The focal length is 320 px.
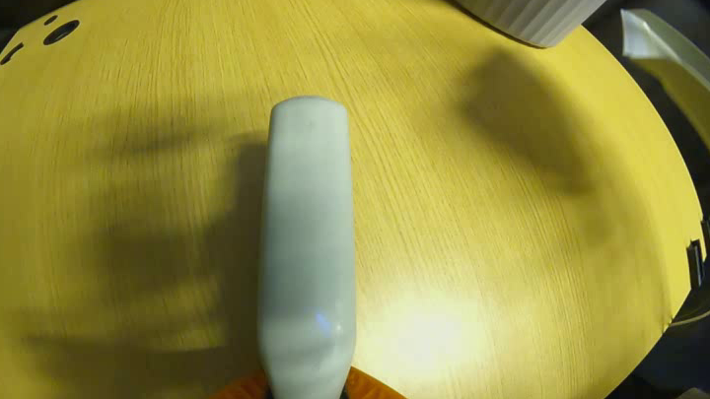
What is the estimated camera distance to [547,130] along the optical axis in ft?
0.890

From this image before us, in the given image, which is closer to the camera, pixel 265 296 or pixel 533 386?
pixel 265 296

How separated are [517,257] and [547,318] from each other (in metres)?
0.067

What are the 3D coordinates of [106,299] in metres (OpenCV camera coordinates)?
(-0.154, 0.070, 0.144)

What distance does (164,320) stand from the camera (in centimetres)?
15.0

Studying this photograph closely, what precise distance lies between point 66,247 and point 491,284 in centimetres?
30.2

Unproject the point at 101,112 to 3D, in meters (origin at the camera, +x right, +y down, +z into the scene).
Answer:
(-0.195, -0.085, 0.181)

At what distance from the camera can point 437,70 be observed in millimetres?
263

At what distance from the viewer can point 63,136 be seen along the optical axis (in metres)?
0.167

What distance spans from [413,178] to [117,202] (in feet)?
0.668

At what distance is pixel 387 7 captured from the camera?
0.936ft

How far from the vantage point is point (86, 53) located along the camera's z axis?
0.639 feet

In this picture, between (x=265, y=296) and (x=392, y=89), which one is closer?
(x=265, y=296)

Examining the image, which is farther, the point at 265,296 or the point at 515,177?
the point at 515,177

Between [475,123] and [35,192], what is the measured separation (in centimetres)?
36.3

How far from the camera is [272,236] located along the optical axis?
0.104 meters

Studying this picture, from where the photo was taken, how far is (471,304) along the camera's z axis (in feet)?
0.647
